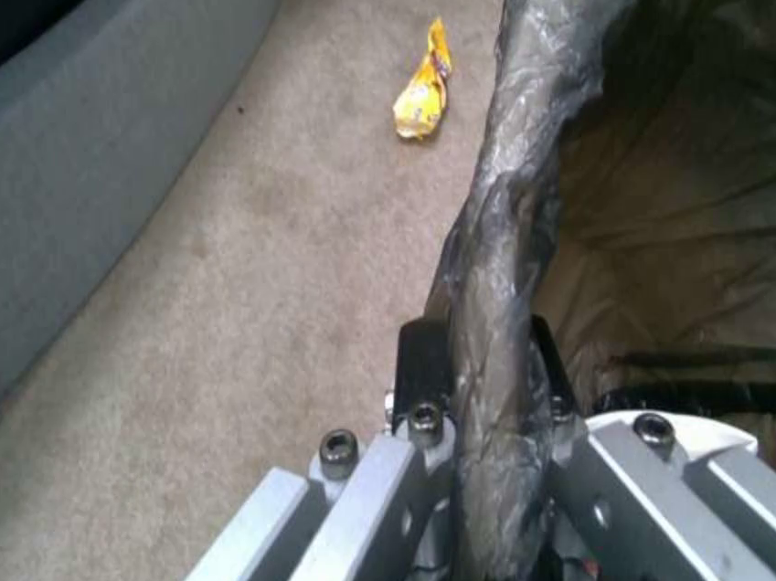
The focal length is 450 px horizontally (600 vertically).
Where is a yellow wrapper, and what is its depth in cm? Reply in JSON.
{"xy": [419, 106], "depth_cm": 66.7}
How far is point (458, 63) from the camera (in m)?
0.76
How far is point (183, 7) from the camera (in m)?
0.56
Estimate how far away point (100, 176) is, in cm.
49.1
